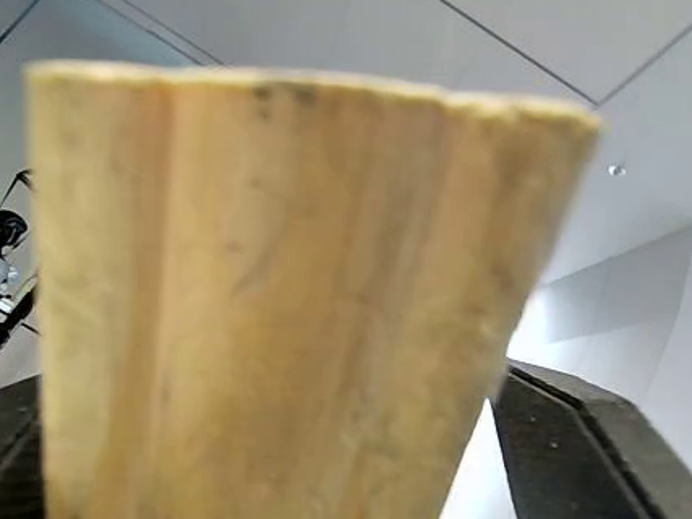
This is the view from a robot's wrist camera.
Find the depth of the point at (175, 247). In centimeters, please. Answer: 5.7 cm
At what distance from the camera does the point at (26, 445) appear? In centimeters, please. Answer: 6.0 cm
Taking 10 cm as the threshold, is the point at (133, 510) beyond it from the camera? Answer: no
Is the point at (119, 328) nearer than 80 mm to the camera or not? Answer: yes
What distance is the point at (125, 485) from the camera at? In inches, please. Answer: 2.3 in
